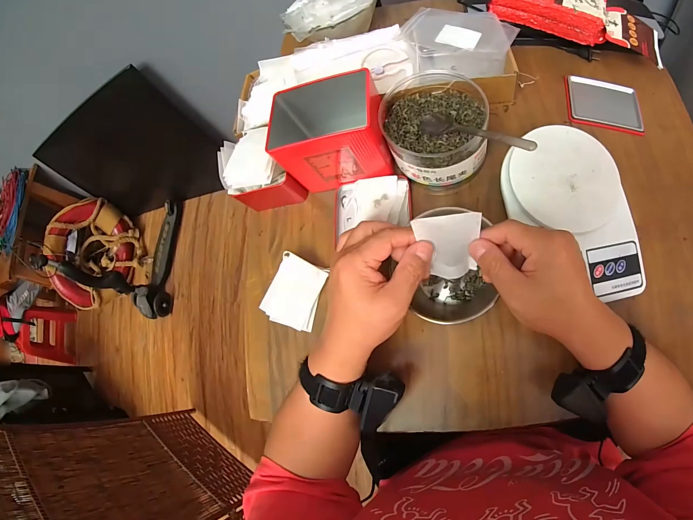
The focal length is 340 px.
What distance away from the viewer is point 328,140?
341 mm

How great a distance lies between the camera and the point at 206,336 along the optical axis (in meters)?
1.345

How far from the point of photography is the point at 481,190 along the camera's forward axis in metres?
0.381

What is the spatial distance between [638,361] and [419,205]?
303 mm

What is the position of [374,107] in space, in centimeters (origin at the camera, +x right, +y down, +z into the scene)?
(2.5, -16.6, 34.7)

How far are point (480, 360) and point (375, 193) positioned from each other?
0.233 m

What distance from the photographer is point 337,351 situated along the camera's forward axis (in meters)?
0.298

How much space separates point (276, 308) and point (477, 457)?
0.321 meters

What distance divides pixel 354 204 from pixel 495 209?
17.4 cm

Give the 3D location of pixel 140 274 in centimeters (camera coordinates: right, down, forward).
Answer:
(-110.8, 7.2, 157.7)

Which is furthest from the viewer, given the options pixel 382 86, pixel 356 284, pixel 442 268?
pixel 382 86

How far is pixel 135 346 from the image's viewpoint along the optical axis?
4.768ft

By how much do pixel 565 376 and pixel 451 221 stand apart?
0.177m

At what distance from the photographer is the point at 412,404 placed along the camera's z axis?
359mm

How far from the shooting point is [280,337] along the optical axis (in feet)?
1.406

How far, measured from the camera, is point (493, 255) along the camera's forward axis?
26.7 cm

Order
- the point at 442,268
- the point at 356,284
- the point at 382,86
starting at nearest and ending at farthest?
the point at 356,284, the point at 442,268, the point at 382,86

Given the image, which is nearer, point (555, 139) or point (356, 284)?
point (356, 284)

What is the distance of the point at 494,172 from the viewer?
1.240ft

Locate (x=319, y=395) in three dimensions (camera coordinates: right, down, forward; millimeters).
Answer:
(-29, 127, 306)

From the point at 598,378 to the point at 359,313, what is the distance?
225mm

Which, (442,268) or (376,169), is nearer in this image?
(442,268)
